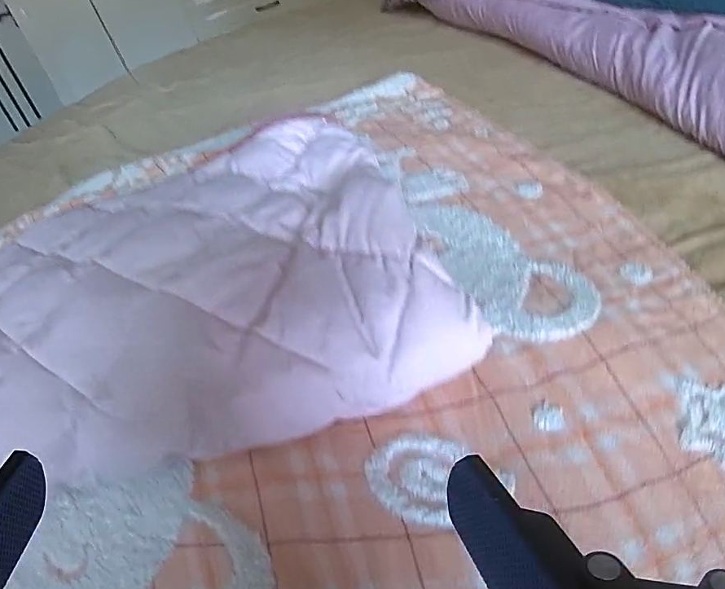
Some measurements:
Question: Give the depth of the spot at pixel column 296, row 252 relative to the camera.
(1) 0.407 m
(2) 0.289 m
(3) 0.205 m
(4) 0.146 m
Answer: 2

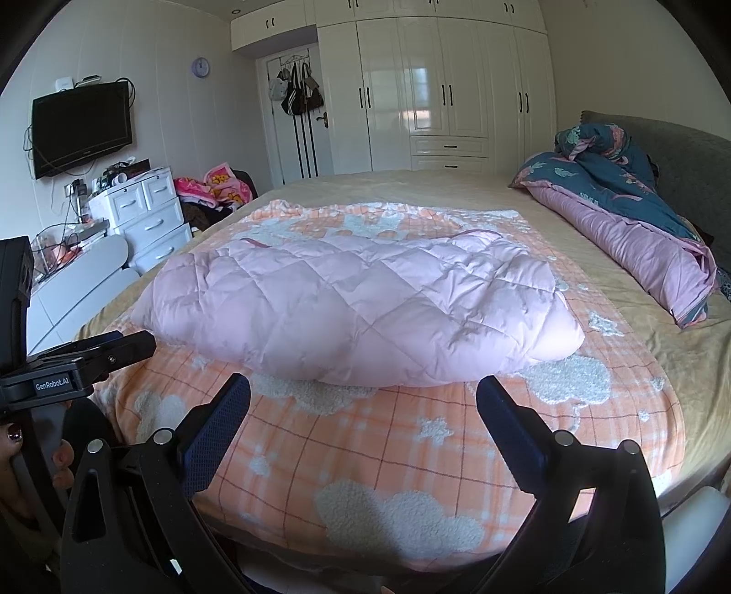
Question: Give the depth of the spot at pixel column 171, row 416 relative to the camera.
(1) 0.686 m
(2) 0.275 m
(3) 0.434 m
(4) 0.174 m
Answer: 2

